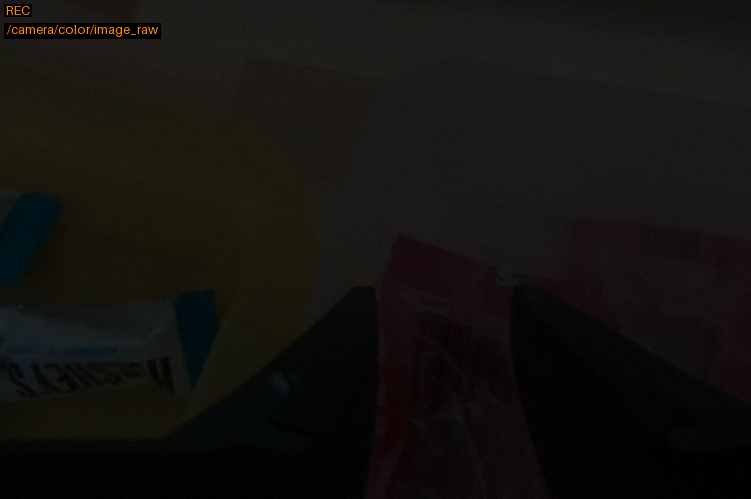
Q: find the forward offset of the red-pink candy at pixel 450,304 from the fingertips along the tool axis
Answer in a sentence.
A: The remaining forward travel before the fingers are even with the red-pink candy at pixel 450,304 is 1.9 centimetres.
